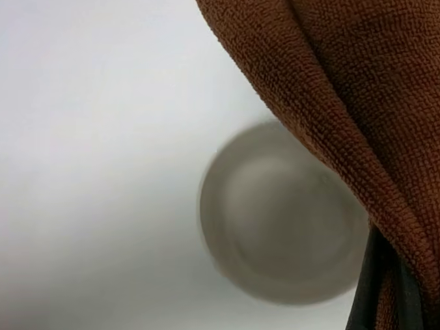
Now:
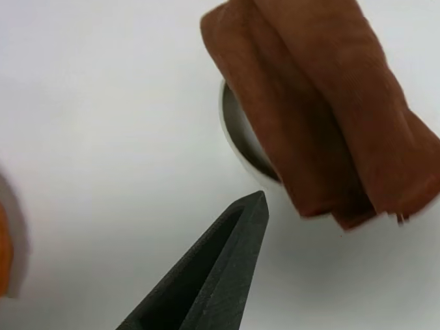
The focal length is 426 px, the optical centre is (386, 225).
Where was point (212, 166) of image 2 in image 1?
[186, 249]
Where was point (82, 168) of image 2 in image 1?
[41, 249]
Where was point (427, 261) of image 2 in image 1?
out of view
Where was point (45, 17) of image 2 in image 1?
[14, 76]
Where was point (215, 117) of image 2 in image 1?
[193, 194]
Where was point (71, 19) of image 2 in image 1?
[44, 80]
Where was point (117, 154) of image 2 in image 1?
[82, 234]
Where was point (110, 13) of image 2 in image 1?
[89, 75]
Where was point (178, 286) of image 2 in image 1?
on the gripper
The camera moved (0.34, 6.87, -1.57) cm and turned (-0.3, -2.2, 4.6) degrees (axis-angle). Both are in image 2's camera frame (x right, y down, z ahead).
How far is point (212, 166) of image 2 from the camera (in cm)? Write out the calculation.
In image 1: (186, 249)
Lens distortion: small
Corrected for the turn = (186, 249) rotated by (0.3, 2.2, -4.6) degrees = (208, 261)
Disparity in y = 261 - 166 = 95 px
Pixels from centre = 261 - 225 = 36 px
Depth = (focal length * move down - pixels from centre * move ahead) / disparity = (426 * 6.87 - 36 * (-1.57)) / 95 = (2926.62 - (-56.52)) / 95 = 2983.14 / 95 = 31.4 cm
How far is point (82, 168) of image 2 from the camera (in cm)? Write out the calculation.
In image 1: (41, 249)
Lens distortion: small
Corrected for the turn = (41, 249) rotated by (0.3, 2.2, -4.6) degrees = (70, 272)
Disparity in y = 272 - 168 = 104 px
Pixels from centre = 272 - 225 = 47 px
Depth = (focal length * move down - pixels from centre * move ahead) / disparity = (426 * 6.87 - 47 * (-1.57)) / 104 = (2926.62 - (-73.79)) / 104 = 3000.41 / 104 = 28.9 cm
